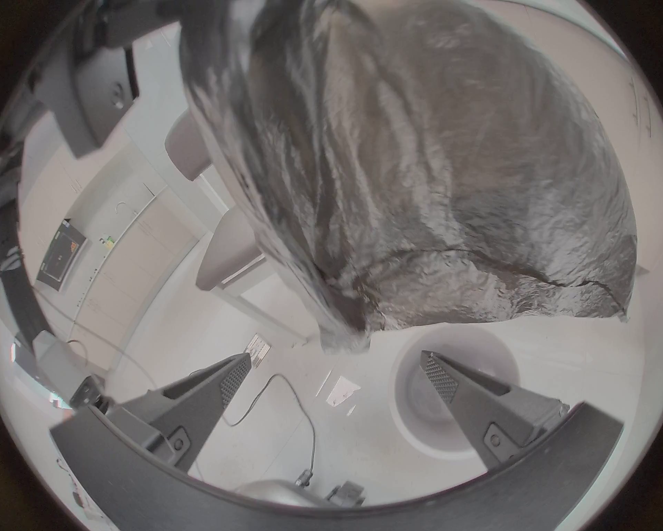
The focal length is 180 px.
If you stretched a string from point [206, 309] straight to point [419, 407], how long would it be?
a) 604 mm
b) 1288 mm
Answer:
b
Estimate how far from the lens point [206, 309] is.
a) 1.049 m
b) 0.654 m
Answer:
a
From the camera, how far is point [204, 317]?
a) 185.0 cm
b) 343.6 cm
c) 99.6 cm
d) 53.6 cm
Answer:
c
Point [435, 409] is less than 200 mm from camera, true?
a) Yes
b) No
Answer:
b
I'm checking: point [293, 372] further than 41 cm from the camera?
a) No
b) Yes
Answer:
b
